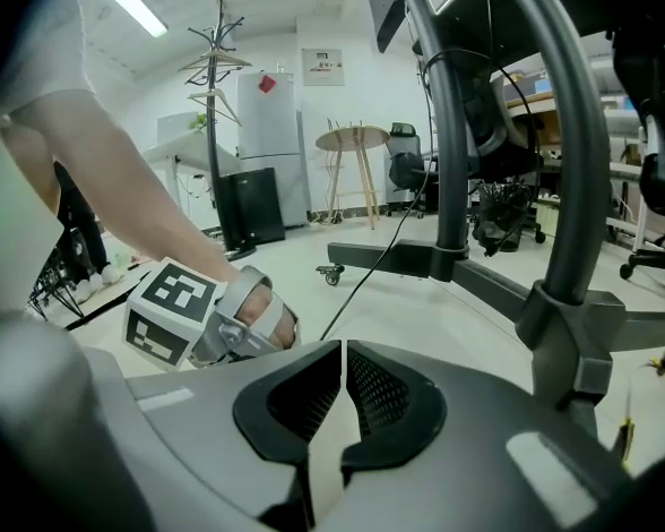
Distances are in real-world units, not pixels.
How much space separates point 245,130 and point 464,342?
6.079 feet

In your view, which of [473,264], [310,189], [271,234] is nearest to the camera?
[473,264]

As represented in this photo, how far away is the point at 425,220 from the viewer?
1393 mm

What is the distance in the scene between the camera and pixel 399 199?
82.08 inches

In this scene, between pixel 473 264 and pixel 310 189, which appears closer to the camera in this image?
pixel 473 264

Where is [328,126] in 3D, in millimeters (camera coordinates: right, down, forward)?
(-59, -1522, 1545)

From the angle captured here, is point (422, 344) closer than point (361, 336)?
Yes

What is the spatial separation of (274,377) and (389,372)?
0.05 metres

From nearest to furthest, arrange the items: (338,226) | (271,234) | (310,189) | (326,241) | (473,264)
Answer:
1. (473,264)
2. (326,241)
3. (271,234)
4. (338,226)
5. (310,189)

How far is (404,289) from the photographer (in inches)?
16.30

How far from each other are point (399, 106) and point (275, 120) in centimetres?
157.6

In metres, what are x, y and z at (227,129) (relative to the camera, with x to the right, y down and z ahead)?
(-1.272, -1.606, 1.530)

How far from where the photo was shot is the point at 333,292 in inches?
17.63

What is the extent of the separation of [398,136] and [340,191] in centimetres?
102.5

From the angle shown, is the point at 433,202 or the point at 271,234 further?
the point at 433,202

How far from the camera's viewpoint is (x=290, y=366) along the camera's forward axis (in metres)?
0.08

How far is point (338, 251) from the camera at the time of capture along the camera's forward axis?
1.389ft

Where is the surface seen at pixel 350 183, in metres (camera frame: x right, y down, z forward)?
(0.196, -0.946, 1.839)

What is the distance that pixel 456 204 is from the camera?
0.23m

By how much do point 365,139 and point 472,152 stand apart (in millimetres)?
820

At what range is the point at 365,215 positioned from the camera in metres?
1.97

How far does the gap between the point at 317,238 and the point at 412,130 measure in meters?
1.92

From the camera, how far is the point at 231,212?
1003mm
